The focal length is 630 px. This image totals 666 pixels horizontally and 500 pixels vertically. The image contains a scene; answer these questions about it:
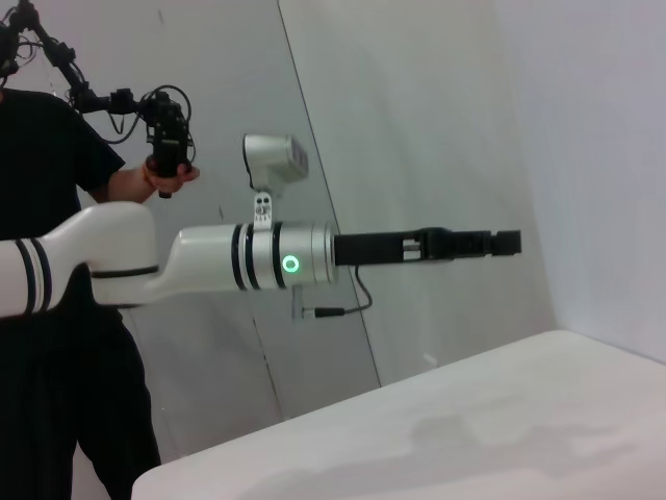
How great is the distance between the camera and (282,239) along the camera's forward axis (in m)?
0.53

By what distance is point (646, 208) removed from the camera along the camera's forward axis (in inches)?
25.70

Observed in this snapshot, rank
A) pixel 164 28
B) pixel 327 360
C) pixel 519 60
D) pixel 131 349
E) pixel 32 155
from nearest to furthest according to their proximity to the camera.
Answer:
pixel 519 60
pixel 32 155
pixel 131 349
pixel 164 28
pixel 327 360

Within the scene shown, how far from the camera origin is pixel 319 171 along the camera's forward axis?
2109mm

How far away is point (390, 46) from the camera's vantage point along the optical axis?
1.38 metres

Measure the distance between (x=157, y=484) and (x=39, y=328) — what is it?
2.088 ft

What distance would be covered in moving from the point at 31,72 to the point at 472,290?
1.39 meters

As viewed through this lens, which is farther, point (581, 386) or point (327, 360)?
point (327, 360)

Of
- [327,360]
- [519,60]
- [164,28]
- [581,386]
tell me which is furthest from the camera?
[327,360]

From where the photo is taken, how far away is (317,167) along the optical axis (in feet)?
6.91

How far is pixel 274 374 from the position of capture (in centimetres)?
211.6

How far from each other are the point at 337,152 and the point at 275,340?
660 mm

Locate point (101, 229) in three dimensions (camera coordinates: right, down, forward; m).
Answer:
(-0.203, -0.019, 0.542)

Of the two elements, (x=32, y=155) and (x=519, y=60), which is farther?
(x=32, y=155)

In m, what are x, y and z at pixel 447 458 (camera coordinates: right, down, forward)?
(0.104, 0.198, 0.608)

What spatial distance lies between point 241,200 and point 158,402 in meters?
0.70

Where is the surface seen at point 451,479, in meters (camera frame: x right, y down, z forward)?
(0.101, 0.205, 0.573)

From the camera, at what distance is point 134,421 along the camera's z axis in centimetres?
137.5

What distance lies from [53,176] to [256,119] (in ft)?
2.99

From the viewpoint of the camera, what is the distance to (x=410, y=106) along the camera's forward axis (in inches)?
53.95

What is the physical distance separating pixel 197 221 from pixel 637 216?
154.0 cm

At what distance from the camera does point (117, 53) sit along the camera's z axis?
1.90m

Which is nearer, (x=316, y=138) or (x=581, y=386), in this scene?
(x=581, y=386)
